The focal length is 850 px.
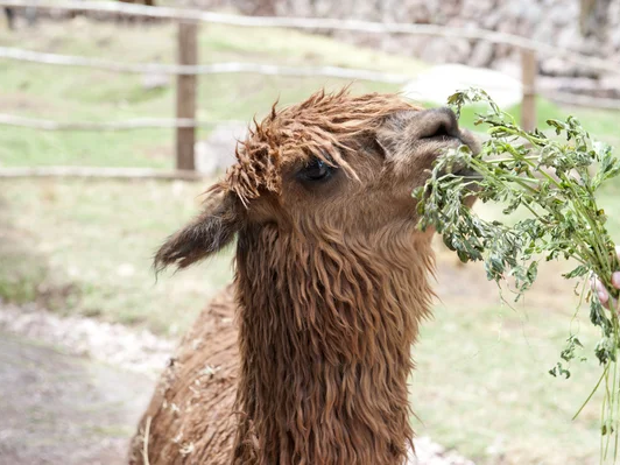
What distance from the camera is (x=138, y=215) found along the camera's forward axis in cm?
805

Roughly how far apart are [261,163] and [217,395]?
943mm

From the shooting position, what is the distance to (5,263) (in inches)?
259

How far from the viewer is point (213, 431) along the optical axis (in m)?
2.78

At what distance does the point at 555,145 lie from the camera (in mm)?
2183

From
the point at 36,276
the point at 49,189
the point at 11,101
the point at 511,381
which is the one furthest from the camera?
the point at 11,101

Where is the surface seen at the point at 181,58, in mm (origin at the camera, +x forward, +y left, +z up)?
(9266, 1403, 1891)

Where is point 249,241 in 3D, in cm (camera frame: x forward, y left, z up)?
(249, 18, -3)

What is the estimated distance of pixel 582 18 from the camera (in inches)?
576

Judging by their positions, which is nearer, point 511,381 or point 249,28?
point 511,381

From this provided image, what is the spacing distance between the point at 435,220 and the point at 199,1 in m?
16.6

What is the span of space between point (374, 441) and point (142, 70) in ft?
26.3

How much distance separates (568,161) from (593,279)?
320 millimetres

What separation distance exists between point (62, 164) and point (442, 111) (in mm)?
8008

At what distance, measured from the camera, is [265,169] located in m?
2.40

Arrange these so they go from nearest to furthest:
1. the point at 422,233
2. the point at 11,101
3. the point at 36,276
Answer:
1. the point at 422,233
2. the point at 36,276
3. the point at 11,101

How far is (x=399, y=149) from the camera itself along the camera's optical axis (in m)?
2.30

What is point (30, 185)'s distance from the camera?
889 cm

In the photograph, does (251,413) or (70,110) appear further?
(70,110)

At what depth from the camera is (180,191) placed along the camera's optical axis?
888cm

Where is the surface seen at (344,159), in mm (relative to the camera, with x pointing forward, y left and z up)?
(2353, -95, 203)

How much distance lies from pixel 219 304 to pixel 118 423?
1.63 m

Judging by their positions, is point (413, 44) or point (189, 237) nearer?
point (189, 237)
